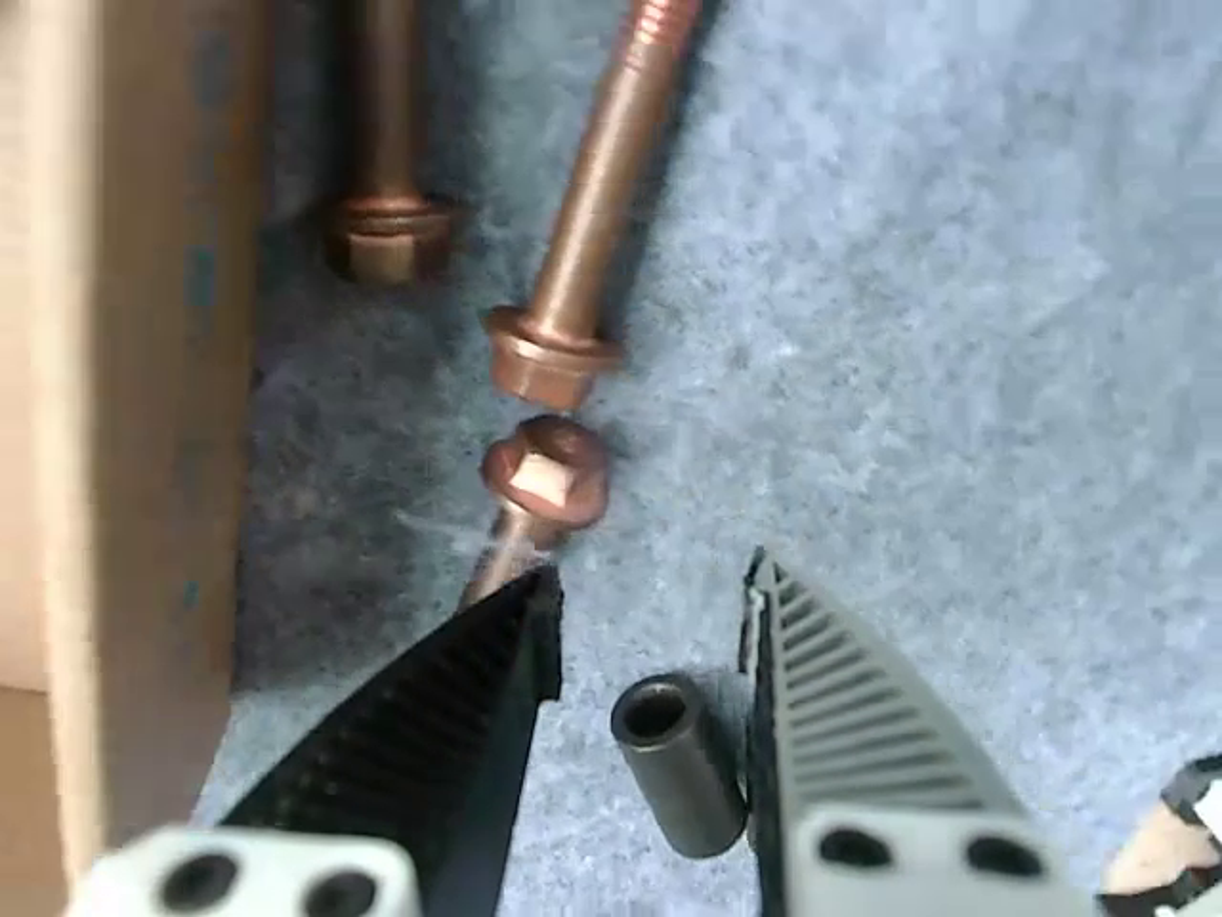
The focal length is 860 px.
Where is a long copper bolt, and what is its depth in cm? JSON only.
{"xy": [548, 354], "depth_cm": 11.8}
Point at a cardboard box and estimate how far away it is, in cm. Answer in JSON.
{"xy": [128, 96], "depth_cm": 7.5}
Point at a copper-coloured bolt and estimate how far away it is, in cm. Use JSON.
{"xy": [545, 472], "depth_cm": 13.3}
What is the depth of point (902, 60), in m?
0.117
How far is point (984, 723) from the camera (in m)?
0.179
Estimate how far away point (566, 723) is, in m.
0.171
